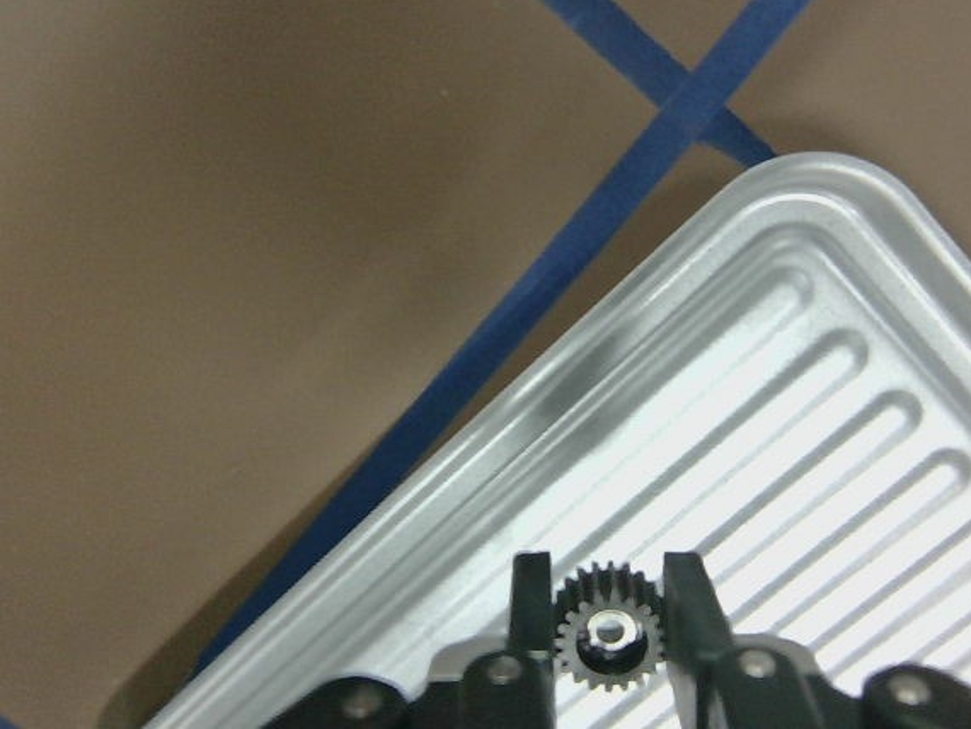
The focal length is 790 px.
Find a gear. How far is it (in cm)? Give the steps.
Position in the image: (607, 608)
Edge pixels: (609, 562), (609, 688)
Apparent size = 688 - 562 = 126 px
Physical size ≈ 2.2 cm
Distance from the camera = focal length * physical size / apparent size = 790 * 2.2 / 126 = 13.8 cm
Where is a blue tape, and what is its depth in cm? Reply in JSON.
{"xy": [690, 108], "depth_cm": 18.2}
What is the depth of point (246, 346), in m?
0.20
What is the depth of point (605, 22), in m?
0.18
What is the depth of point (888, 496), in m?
0.20
